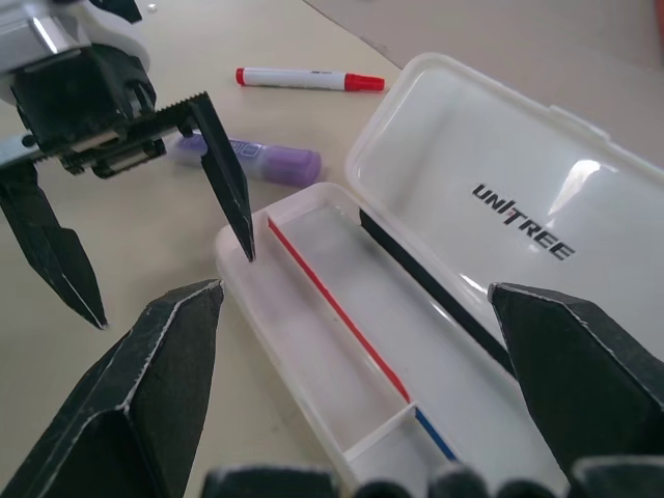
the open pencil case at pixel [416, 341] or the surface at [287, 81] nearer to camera The open pencil case at pixel [416, 341].
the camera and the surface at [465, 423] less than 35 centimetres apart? yes
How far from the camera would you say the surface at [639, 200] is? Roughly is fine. Depth: 16 centimetres.
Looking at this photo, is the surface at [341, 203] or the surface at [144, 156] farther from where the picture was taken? the surface at [341, 203]
